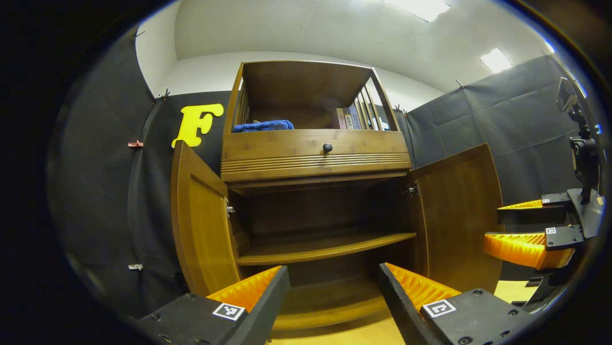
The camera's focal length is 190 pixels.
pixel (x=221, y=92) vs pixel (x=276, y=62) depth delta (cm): 35
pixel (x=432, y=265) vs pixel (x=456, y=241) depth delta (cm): 6
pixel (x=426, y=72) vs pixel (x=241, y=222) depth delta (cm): 141
